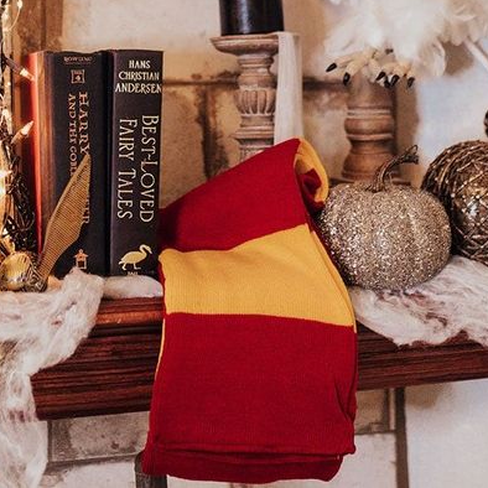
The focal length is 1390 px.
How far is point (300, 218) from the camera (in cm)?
142.1
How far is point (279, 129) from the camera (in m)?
1.62
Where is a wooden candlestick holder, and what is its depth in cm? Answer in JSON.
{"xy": [362, 91], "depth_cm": 169.0}
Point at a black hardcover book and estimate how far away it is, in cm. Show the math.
Location: (134, 161)
Edge pixels: (131, 273), (136, 50)
Apparent size = sqrt((136 - 131)^2 + (273 - 50)^2) = 223 px
True size ≈ 23.2 cm
Depth = focal length * true size / apparent size = 1390 * 23.2 / 223 = 144.6 cm
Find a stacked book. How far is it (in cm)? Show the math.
Location: (114, 149)
Edge pixels: (79, 52), (119, 273)
Apparent size = sqrt((119 - 79)^2 + (273 - 52)^2) = 225 px
True size ≈ 23.3 cm
Depth = focal length * true size / apparent size = 1390 * 23.3 / 225 = 143.9 cm
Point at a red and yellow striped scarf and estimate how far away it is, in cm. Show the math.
Location: (253, 331)
Edge pixels: (248, 482), (258, 155)
Apparent size = sqrt((258 - 248)^2 + (482 - 155)^2) = 327 px
True size ≈ 31.5 cm
Depth = focal length * true size / apparent size = 1390 * 31.5 / 327 = 133.9 cm
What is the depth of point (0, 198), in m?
1.44
